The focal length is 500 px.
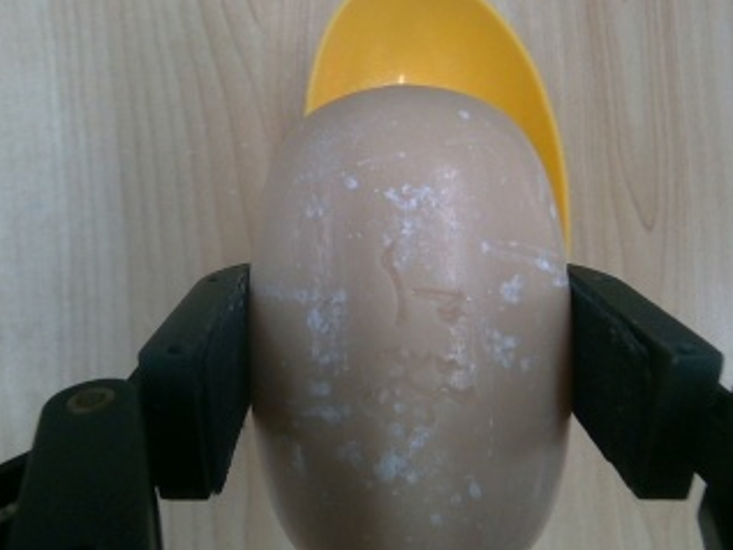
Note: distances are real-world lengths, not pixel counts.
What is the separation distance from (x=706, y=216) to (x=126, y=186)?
23.8 centimetres

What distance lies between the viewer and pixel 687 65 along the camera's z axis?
0.21 metres

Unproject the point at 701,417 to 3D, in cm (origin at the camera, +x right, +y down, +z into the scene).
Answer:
(4.4, 1.8, 6.5)

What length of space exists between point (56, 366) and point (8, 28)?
12.7cm

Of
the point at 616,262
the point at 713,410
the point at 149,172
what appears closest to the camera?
the point at 713,410

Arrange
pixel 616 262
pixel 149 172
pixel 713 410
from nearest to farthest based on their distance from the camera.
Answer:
pixel 713 410
pixel 149 172
pixel 616 262

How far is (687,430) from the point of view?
0.07m

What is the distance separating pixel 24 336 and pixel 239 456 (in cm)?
9.1

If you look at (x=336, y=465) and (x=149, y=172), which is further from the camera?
(x=149, y=172)

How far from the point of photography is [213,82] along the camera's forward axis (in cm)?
19.2

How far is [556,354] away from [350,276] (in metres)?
0.03

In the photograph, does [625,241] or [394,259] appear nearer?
[394,259]

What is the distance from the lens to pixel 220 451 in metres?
0.07

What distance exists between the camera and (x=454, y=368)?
0.07 meters

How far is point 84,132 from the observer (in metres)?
0.19

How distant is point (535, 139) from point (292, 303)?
12.3cm

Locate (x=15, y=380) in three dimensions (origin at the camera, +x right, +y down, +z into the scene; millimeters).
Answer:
(-129, 39, 183)

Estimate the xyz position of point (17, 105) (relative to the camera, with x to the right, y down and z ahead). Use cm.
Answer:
(-13.0, -6.3, 18.5)

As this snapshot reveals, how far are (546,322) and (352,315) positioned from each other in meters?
0.03

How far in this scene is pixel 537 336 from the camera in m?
0.07

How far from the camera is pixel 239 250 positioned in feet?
0.63

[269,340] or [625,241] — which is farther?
[625,241]

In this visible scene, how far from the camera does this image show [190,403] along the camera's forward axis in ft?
0.21
